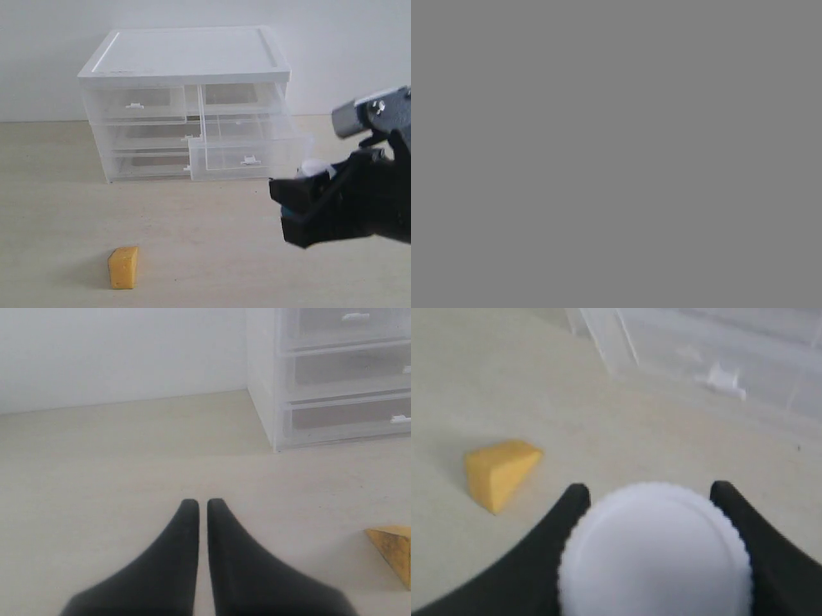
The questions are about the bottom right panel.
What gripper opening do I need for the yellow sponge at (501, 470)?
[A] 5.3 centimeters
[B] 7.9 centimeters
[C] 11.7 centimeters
A
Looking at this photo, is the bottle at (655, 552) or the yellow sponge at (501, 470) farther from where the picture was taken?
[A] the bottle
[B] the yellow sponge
B
